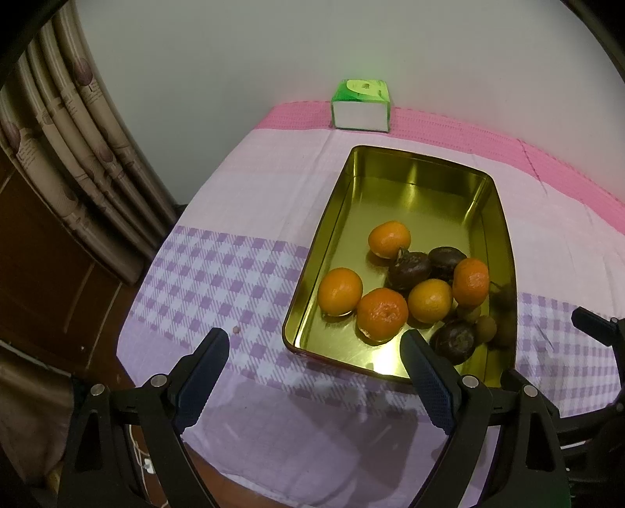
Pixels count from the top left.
the checked purple-and-white cloth at [218, 270] z distance from camera - 244 millimetres
nearest to cam (the pink cloth strip at [468, 129]|the gold-lined tin tray at [409, 172]) - The gold-lined tin tray
Euclidean distance the checked purple-and-white cloth at [218, 270] to point [414, 131] - 383 millimetres
distance point [410, 445] to the pink cloth strip at [468, 129] - 519 millimetres
further back: point [388, 110] or point [410, 445] - Point [388, 110]
proximity winner point [111, 284] vs point [163, 131] - Point [163, 131]
farther object (point [414, 131] | point [380, 297]) - Point [414, 131]
